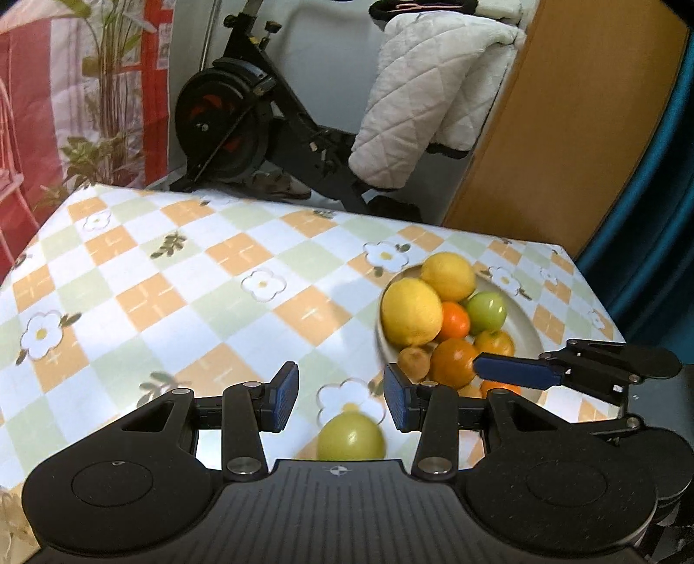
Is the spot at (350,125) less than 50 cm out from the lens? No
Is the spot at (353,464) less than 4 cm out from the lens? No
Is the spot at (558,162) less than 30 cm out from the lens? No
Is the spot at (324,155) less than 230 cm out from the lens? Yes
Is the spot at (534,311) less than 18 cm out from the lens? No
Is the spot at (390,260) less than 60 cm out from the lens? Yes
